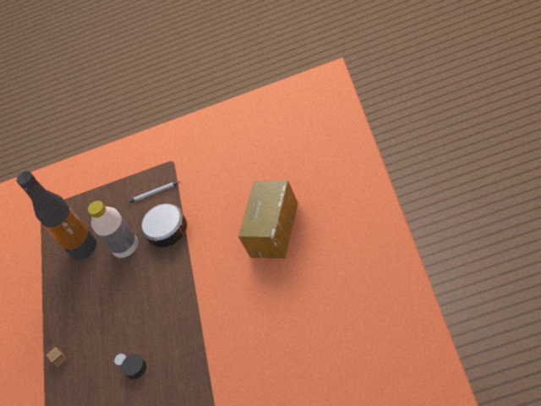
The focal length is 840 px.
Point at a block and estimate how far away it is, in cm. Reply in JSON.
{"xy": [56, 357], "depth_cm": 151.2}
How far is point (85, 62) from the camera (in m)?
3.283
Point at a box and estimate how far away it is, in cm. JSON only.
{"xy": [269, 219], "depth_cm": 149.3}
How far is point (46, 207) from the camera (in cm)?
154.4
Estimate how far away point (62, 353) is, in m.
1.540
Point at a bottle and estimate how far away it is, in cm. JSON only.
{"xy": [112, 229], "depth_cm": 157.0}
